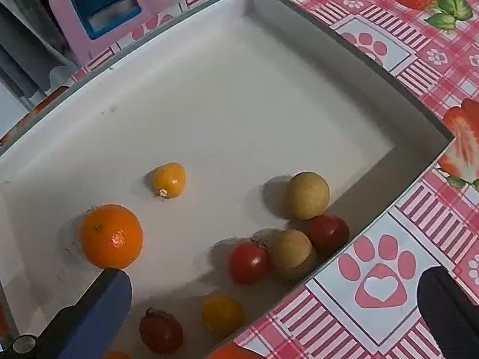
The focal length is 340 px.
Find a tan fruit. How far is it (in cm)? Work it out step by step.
Pixel: (308, 193)
Edges: (307, 171), (307, 219)
Apparent size = 219 - 171 = 48 px
True size ≈ 2.6 cm
Distance = focal length × true size / apparent size = 340 × 2.6 / 48 = 18.4 cm
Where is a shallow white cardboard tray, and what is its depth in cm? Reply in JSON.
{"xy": [246, 90], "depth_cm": 24.8}
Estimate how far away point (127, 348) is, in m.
0.174
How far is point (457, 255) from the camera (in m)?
0.185
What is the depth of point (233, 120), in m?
0.237
